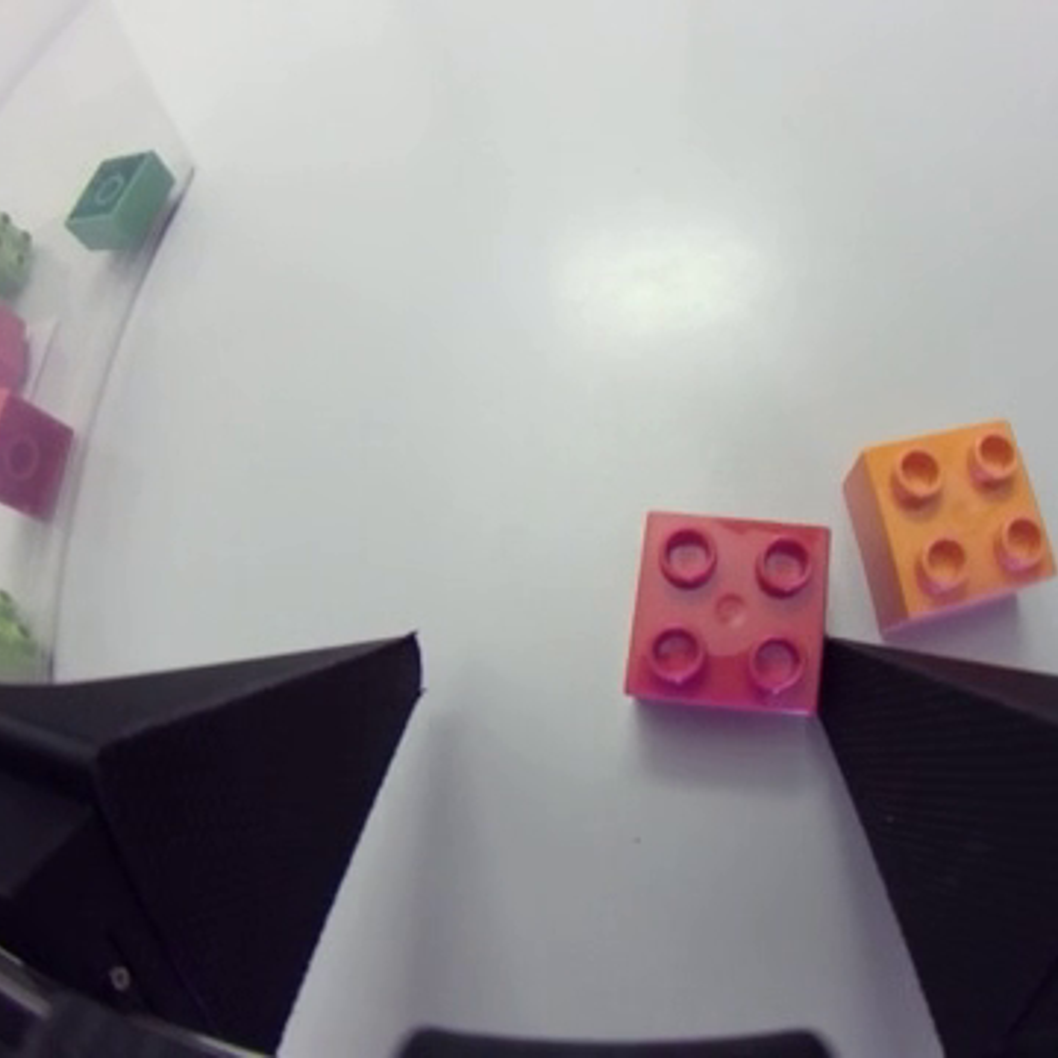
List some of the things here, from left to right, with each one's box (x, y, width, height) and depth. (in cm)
teal toy brick: [65, 150, 108, 100]; 16.5 cm
pink toy brick: [626, 511, 203, 203]; 10.5 cm
orange toy brick: [843, 420, 212, 212]; 10.6 cm

